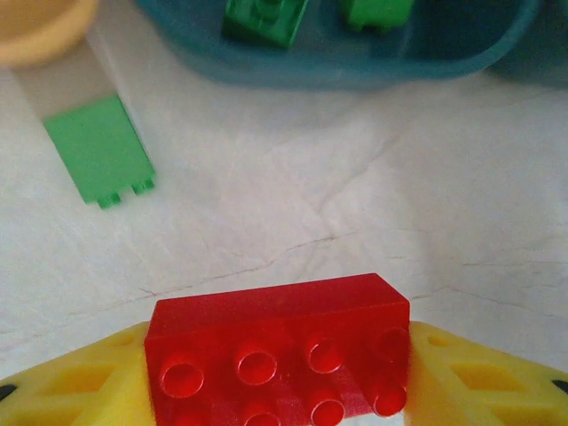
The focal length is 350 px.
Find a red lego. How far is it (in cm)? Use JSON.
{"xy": [306, 352], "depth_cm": 7.0}
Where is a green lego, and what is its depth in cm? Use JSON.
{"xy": [95, 139], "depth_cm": 14.5}
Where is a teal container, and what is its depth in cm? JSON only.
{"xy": [537, 59], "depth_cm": 17.3}
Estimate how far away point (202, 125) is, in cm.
17.1
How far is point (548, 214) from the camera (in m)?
0.229
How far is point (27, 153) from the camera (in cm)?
15.3
